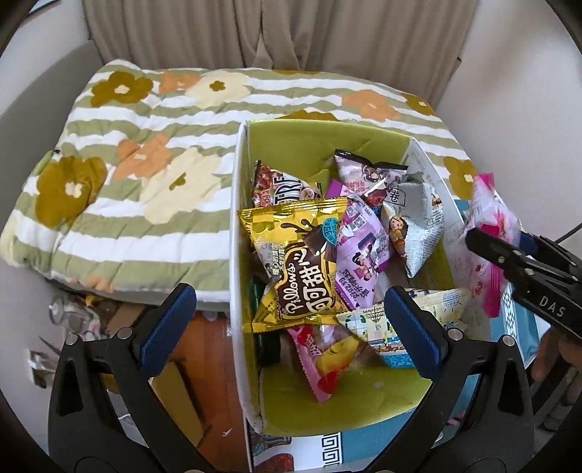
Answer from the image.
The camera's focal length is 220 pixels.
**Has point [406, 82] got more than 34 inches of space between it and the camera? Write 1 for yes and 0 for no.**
1

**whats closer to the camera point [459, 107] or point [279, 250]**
point [279, 250]

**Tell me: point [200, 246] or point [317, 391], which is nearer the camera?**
point [317, 391]

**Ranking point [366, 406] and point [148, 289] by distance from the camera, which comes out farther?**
point [148, 289]

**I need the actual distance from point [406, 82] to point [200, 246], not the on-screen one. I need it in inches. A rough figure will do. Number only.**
59

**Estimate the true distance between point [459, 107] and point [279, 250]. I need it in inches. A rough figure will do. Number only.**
59

